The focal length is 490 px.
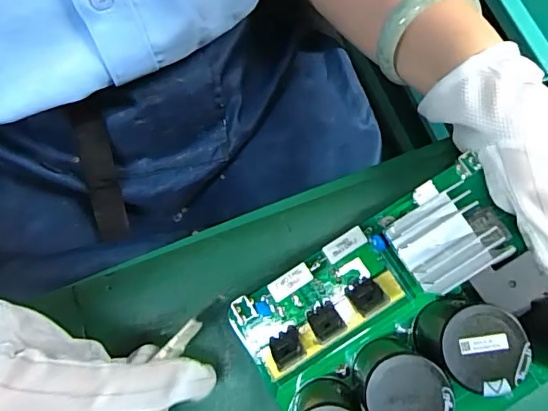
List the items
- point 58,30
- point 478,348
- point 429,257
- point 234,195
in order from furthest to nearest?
point 234,195
point 58,30
point 429,257
point 478,348

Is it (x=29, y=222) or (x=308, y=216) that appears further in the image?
(x=29, y=222)

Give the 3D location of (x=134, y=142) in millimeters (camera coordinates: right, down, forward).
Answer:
(-109, -50, 377)

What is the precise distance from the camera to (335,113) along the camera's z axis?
45.3 cm

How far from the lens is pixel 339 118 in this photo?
45.3cm

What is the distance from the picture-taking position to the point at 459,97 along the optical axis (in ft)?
0.83

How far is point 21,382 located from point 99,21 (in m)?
0.19

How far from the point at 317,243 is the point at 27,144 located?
9.92 inches

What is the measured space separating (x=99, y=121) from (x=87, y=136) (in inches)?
0.60

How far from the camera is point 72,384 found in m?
0.19

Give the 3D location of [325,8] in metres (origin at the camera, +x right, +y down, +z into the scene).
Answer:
(0.037, -0.143, 0.345)

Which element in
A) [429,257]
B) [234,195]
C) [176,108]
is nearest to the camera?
[429,257]

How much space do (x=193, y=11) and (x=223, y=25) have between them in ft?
0.15

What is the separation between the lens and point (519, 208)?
0.773 ft

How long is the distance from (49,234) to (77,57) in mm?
158

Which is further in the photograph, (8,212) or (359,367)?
(8,212)

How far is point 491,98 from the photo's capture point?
242 mm

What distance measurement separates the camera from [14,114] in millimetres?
285

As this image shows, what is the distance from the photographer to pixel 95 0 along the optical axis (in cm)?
26.0

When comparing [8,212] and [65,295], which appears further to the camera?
[8,212]

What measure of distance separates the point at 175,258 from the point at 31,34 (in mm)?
149

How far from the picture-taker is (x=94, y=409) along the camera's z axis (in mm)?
192

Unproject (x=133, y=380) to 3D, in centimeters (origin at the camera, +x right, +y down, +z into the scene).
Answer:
(-5.7, 7.0, 20.4)
